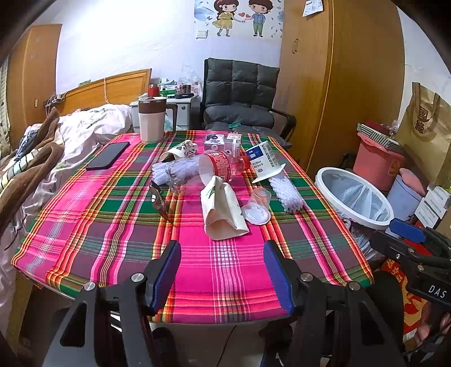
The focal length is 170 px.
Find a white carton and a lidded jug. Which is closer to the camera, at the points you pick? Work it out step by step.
White carton: at (263, 161), depth ≈ 29.6 cm
Lidded jug: at (150, 118), depth ≈ 41.8 cm
Comparison: 29.6 < 41.8
Answer: white carton
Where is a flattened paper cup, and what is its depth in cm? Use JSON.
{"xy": [222, 209], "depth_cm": 22.5}
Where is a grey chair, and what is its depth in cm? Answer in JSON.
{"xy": [240, 96], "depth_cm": 87.1}
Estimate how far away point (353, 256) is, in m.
0.192
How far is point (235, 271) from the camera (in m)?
0.178
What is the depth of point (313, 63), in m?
0.547
